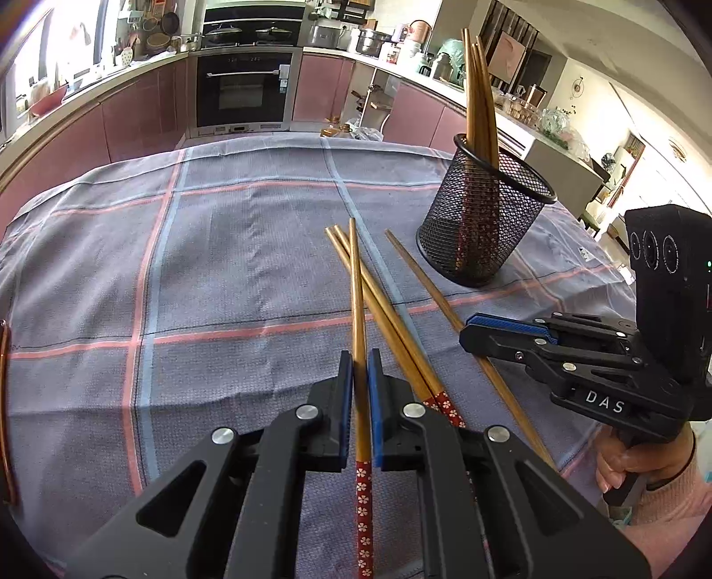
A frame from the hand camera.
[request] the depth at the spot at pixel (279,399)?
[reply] roughly 12.4 cm
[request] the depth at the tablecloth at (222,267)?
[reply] roughly 16.5 cm
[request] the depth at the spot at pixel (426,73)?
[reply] roughly 100.6 cm
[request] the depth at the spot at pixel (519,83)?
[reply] roughly 254.0 cm
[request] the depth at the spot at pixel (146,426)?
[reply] roughly 9.1 cm
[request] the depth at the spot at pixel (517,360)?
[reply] roughly 12.6 cm
